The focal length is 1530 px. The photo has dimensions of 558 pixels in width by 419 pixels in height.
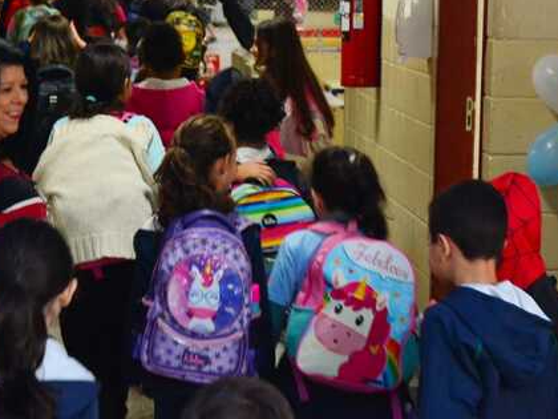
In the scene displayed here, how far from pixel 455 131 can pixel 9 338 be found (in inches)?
175

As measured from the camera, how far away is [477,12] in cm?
698

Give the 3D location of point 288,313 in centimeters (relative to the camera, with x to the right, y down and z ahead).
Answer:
(3, 29, 428)

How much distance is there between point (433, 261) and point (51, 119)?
10.2 ft

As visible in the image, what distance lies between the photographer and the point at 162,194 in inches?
177

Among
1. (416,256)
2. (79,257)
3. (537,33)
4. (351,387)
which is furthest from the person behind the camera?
(416,256)

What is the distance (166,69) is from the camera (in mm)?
6847

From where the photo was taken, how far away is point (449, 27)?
7295 millimetres

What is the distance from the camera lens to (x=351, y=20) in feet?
29.2

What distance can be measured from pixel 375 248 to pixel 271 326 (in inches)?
17.0

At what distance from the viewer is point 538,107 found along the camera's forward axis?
6.55 m

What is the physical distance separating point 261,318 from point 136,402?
7.53 ft

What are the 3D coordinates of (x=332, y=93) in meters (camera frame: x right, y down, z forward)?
(0.39, -0.85, 11.22)

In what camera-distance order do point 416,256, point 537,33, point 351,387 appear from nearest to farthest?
1. point 351,387
2. point 537,33
3. point 416,256

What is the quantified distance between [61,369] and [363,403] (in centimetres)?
131

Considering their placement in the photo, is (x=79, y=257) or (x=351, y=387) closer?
(x=351, y=387)

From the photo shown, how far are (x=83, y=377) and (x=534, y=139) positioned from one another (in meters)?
3.76

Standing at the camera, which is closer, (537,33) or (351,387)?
(351,387)

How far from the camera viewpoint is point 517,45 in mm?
6463

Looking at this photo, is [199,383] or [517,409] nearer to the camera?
[517,409]

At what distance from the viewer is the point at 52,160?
519 centimetres

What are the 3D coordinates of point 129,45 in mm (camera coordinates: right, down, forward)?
(-1010, -1105, 10285)

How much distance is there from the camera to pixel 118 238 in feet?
16.7
